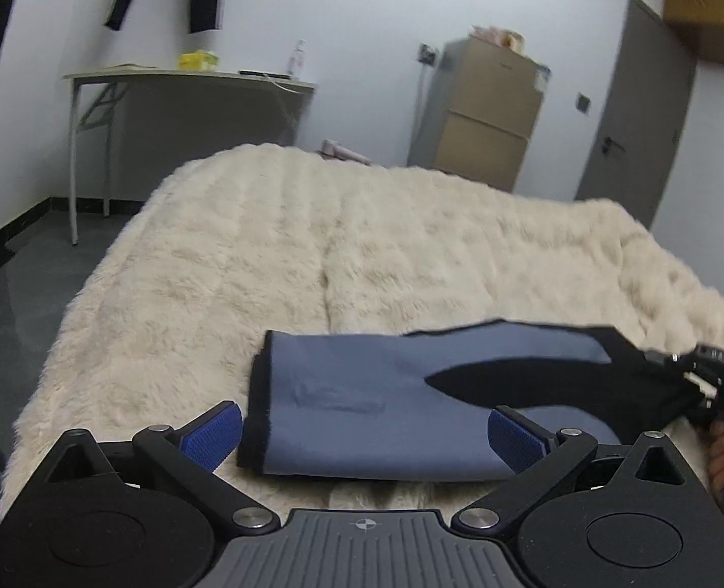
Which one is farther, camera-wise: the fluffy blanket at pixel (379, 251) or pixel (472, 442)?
The fluffy blanket at pixel (379, 251).
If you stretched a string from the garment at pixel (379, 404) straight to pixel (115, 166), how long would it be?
188.2 cm.
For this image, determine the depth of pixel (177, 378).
23.7 cm.
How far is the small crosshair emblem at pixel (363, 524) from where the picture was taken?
5.8 cm.
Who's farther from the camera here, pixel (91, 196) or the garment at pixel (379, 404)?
Pixel (91, 196).
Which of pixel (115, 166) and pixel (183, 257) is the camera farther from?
Pixel (115, 166).
